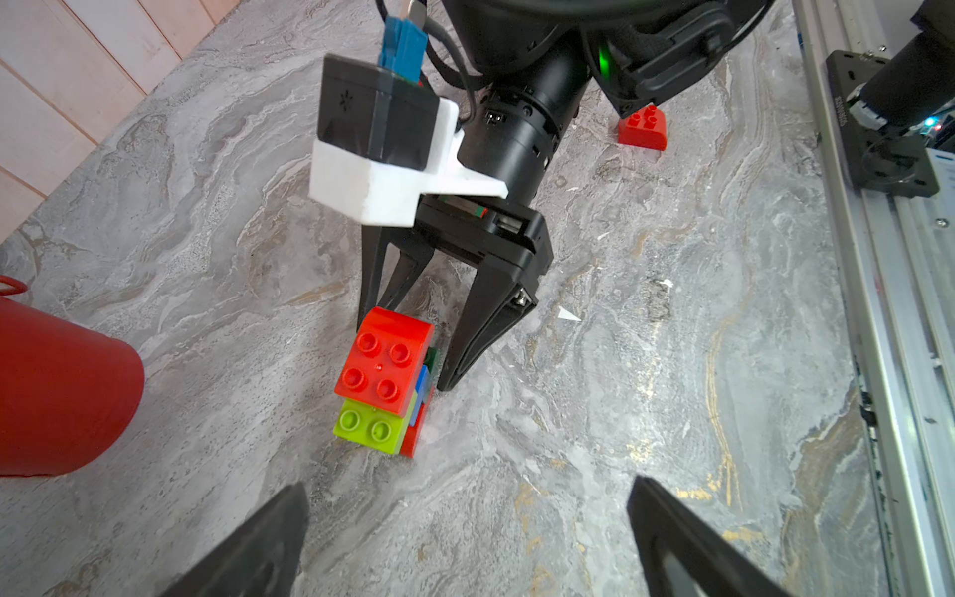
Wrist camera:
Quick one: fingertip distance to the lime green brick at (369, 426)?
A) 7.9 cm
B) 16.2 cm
A) 7.9 cm
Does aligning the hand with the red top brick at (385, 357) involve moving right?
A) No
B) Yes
A) No
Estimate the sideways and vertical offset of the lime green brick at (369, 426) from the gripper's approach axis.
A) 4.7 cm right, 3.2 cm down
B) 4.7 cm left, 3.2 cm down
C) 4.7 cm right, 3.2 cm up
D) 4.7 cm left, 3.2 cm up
B) 4.7 cm left, 3.2 cm down
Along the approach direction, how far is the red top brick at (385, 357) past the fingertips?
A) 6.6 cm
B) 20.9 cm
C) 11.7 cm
A) 6.6 cm
